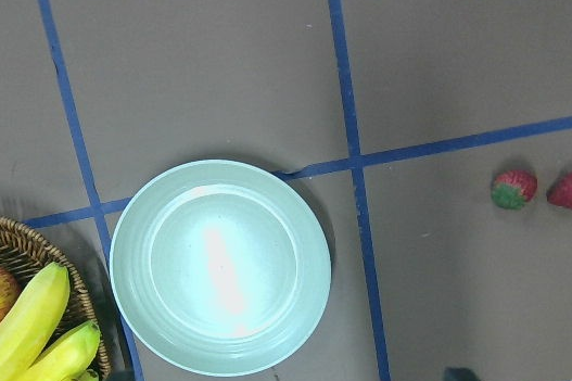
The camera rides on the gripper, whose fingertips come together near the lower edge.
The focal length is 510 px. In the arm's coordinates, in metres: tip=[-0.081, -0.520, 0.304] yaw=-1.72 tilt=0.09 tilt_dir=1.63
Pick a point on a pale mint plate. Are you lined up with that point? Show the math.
Pale mint plate: at (219, 256)
Going straight down, the gripper lands at: (301, 226)
Offset right in the picture ≈ -0.074 m
Offset up in the picture ≈ -0.029 m
Picture right, in the arm's axes = (cos(yaw), sin(yaw)) = (cos(-1.72), sin(-1.72)) = (-0.149, -0.989)
Picture up, in the arm's axes = (-sin(yaw), cos(yaw)) = (0.989, -0.149)
Move = offset right × picture right + offset up × picture up = -0.074 × (-0.149, -0.989) + (-0.029) × (0.989, -0.149) = (-0.018, 0.078) m
Target = tip + move = (-0.081, -0.520) + (-0.018, 0.078) = (-0.099, -0.442) m
Length of the move = √((-0.018)² + 0.078²) = 0.080 m
Lined up (within 0.02 m)? 0.080 ≥ 0.02, so no
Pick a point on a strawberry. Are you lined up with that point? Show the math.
Strawberry: at (515, 187)
Going straight down, the gripper lands at: (301, 226)
Offset right in the picture ≈ 0.166 m
Offset up in the picture ≈ 0.033 m
Picture right, in the arm's axes = (cos(yaw), sin(yaw)) = (cos(-1.72), sin(-1.72)) = (-0.149, -0.989)
Picture up, in the arm's axes = (-sin(yaw), cos(yaw)) = (0.989, -0.149)
Move = offset right × picture right + offset up × picture up = 0.166 × (-0.149, -0.989) + 0.033 × (0.989, -0.149) = (0.008, -0.169) m
Target = tip + move = (-0.081, -0.520) + (0.008, -0.169) = (-0.073, -0.689) m
Length of the move = √(0.008² + (-0.169)²) = 0.169 m
Lined up (within 0.02 m)? 0.169 ≥ 0.02, so no
